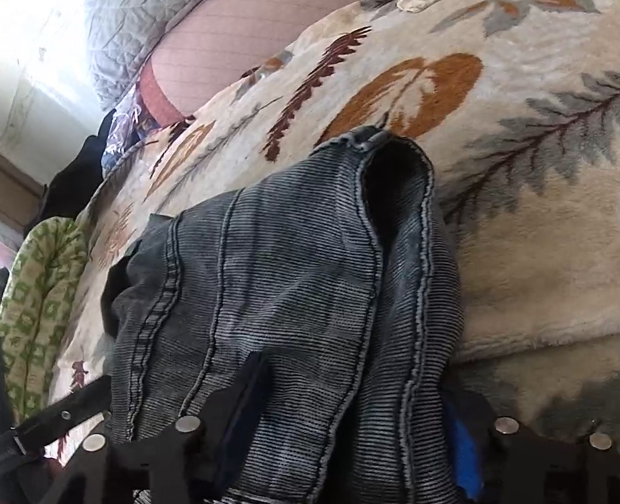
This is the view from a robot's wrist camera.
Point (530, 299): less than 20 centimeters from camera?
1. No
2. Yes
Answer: 2
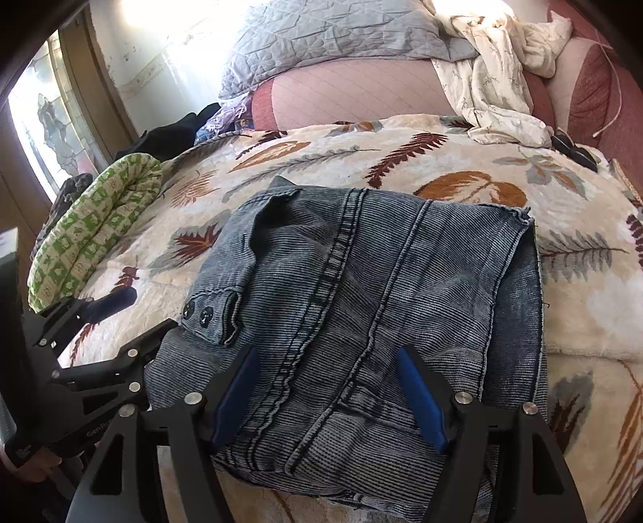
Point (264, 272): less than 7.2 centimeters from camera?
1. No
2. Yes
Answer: 1
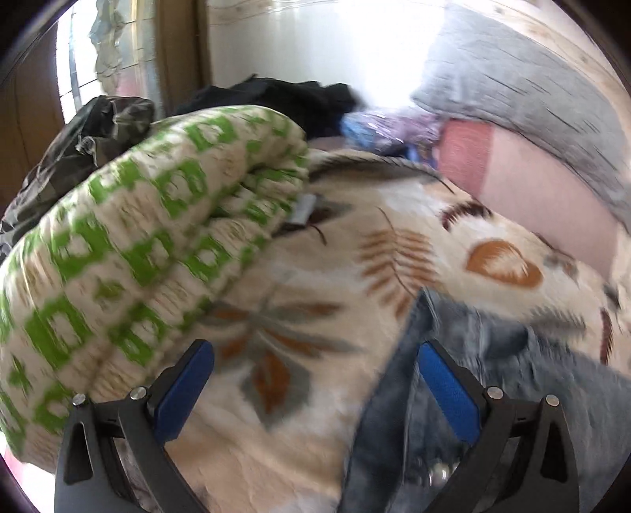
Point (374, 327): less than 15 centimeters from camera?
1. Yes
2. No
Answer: 2
